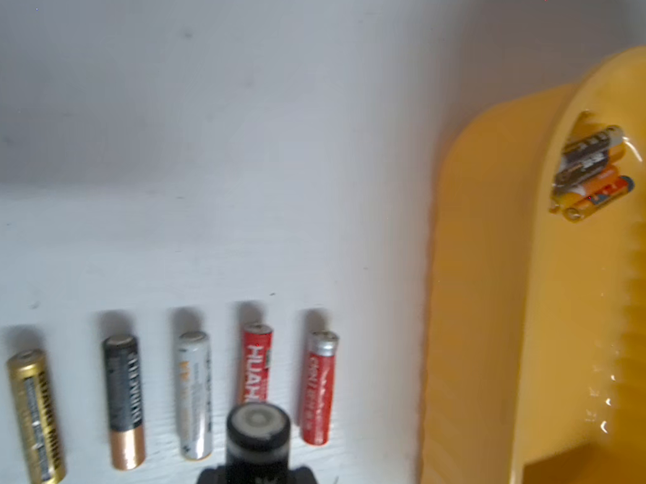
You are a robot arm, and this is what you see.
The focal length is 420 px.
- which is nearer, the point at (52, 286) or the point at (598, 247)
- The point at (52, 286) is closer.
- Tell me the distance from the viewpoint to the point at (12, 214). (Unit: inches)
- 5.2 in from the camera.
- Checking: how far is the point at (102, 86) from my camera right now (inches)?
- Its depth is about 5.6 in.
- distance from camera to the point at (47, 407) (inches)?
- It's roughly 5.4 in from the lens.
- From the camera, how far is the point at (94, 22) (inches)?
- Around 5.4 in.
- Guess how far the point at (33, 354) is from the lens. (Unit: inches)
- About 5.3 in.
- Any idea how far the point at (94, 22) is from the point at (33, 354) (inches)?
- 4.5 in
